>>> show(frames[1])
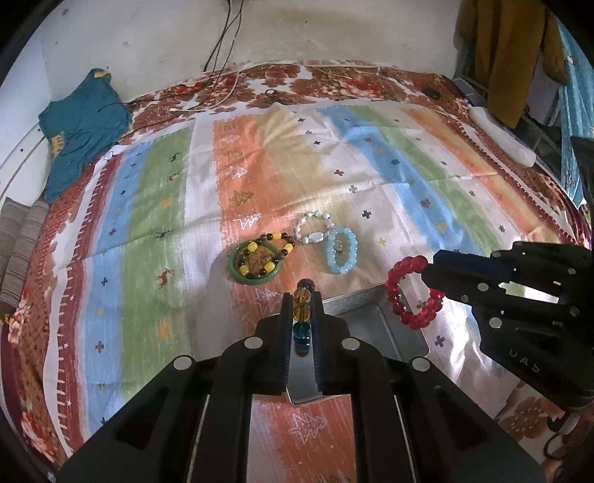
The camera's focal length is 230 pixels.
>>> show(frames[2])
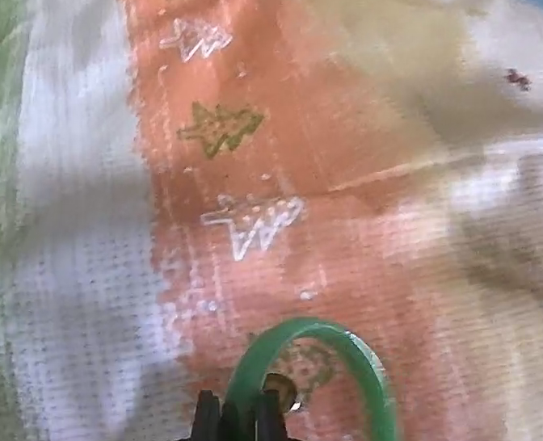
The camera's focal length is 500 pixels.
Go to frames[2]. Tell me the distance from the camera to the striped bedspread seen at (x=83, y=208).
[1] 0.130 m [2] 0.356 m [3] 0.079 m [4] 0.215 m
4
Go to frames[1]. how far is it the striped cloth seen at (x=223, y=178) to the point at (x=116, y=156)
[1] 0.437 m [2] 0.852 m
1
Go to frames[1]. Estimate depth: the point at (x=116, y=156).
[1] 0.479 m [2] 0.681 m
1
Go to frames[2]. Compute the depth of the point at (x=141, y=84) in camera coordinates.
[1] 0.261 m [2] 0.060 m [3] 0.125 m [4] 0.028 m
1
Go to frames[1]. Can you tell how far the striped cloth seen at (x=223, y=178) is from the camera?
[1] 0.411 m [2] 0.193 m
1
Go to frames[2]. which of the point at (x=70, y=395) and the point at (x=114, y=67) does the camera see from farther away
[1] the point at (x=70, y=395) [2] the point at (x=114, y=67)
2
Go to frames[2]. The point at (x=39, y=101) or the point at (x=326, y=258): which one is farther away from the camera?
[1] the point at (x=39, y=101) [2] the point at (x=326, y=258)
1
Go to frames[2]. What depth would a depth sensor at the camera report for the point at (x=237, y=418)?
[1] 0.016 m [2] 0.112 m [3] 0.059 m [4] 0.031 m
2
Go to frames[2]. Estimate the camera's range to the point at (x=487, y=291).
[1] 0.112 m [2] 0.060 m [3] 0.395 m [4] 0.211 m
4
